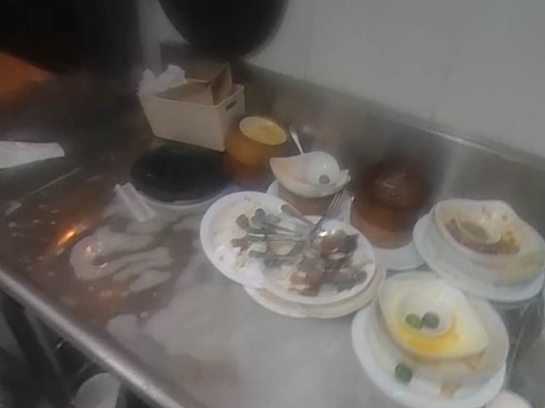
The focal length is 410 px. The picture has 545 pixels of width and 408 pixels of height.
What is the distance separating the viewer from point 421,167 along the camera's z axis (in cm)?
88.7

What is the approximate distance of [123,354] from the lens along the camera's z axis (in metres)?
0.58

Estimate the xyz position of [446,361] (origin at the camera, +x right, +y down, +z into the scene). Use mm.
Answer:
(267, 242, 637)

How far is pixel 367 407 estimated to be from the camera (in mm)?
608

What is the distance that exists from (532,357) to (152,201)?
0.79 meters

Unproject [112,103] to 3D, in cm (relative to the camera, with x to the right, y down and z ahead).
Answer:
(-49.1, -30.7, 127.2)

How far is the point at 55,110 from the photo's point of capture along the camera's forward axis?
4.529 feet

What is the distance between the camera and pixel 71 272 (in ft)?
2.50

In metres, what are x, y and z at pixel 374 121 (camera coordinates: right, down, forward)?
(0.248, -0.200, 1.005)

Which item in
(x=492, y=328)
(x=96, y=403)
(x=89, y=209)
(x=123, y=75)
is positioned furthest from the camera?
(x=96, y=403)

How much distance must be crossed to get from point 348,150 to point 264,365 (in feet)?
2.07

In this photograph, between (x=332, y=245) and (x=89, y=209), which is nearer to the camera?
(x=332, y=245)

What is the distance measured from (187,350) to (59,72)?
1.13 meters

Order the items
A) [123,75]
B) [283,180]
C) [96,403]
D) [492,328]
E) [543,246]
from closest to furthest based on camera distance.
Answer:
[492,328]
[543,246]
[283,180]
[123,75]
[96,403]

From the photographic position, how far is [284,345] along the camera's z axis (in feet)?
2.23

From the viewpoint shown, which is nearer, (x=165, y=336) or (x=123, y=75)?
(x=165, y=336)

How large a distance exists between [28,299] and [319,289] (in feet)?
1.54

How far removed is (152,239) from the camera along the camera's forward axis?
0.84 m

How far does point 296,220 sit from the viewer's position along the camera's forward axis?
0.88 metres

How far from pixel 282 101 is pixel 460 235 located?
49.0 cm

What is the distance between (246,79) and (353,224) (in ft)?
1.59

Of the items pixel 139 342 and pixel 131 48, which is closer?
pixel 139 342

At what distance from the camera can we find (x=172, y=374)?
2.073ft
